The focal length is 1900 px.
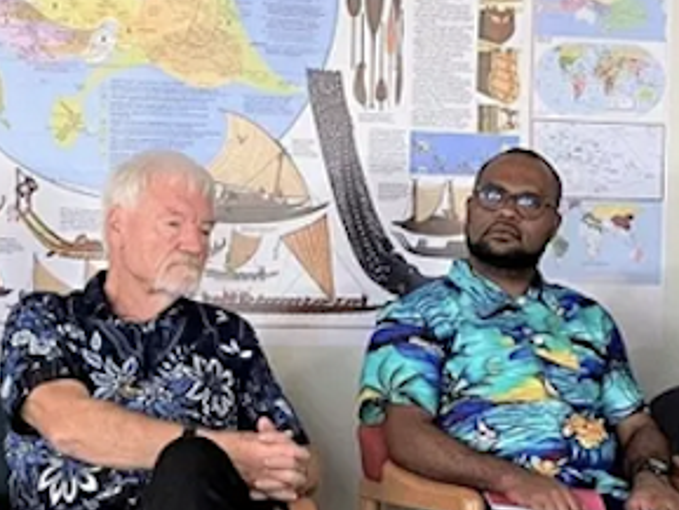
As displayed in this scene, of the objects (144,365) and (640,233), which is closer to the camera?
(144,365)

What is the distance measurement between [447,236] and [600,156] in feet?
1.29

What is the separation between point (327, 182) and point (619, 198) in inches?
26.1

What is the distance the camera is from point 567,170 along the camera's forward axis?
13.5 feet

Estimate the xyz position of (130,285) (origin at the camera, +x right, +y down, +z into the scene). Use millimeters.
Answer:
(-377, 55, 3407)

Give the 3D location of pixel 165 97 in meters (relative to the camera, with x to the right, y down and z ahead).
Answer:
(-0.35, -0.32, 3.83)

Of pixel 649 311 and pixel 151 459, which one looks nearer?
pixel 151 459

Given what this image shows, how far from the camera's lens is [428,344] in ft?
11.7

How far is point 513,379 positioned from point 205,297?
693 mm

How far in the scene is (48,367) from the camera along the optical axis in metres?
3.26

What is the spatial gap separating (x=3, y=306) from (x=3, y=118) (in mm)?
373

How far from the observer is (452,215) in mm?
4026

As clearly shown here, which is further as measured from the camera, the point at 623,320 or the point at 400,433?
the point at 623,320

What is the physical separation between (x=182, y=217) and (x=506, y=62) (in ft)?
3.27

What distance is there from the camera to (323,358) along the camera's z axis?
3.96 meters

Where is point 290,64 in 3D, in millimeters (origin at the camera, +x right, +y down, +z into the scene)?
(-102, -393, 3912)

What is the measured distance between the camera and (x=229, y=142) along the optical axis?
387cm

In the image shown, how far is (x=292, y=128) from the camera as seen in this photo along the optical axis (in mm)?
3913

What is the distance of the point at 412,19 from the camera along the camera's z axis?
157 inches

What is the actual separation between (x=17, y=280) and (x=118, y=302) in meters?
0.41

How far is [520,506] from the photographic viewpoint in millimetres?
3316
